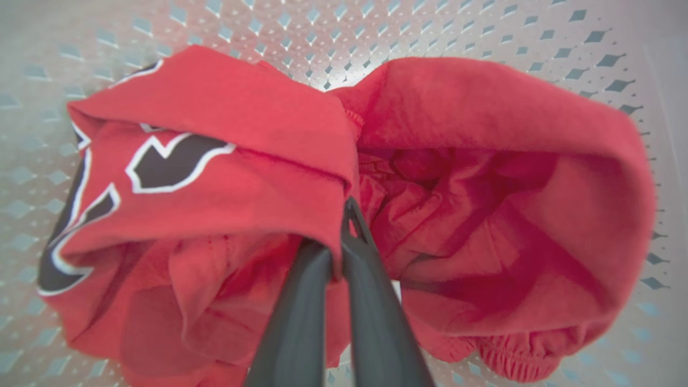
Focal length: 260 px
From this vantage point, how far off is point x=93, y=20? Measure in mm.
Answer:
76 mm.
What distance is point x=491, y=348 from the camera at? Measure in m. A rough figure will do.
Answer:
0.13 m.
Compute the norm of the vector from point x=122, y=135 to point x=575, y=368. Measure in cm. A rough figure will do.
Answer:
24 cm.
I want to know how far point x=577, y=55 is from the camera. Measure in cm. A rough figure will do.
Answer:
12 cm.
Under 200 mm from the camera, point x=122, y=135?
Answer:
Yes.
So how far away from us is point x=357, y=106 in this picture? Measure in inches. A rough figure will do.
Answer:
6 in.
